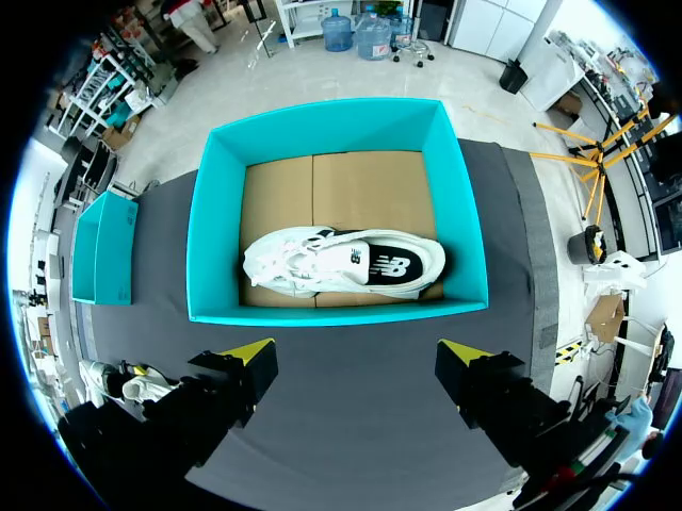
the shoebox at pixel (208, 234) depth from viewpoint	277 millimetres
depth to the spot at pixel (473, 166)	387 millimetres
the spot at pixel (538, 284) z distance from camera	354 millimetres
